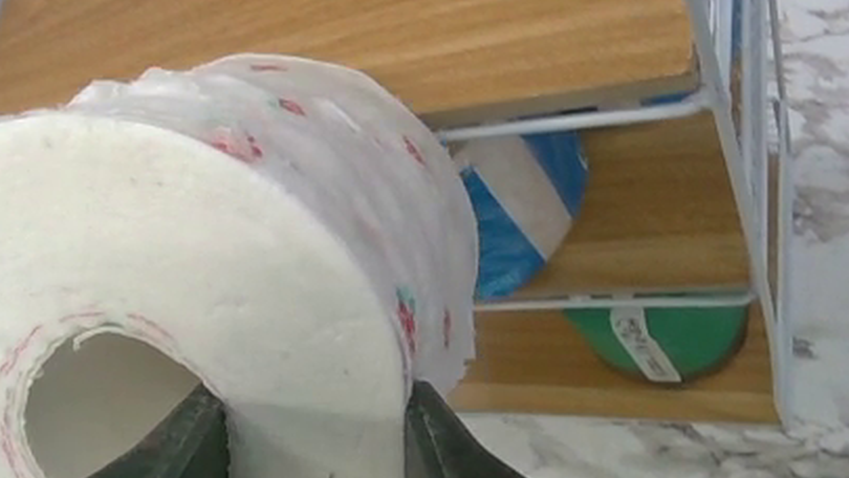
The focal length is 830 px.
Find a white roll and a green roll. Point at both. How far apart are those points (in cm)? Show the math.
White roll: pixel (246, 225), depth ~ 12.4 cm
Green roll: pixel (650, 344), depth ~ 48.6 cm
Difference across the image ~ 19.7 cm
Depth difference = 48.6 - 12.4 = 36.2 cm
Distance = sqrt(difference across the image**2 + depth difference**2) = sqrt(19.7**2 + 36.2**2) = 41.2 cm
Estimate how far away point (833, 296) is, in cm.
53.9
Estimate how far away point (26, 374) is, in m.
0.140
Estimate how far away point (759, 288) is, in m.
0.322
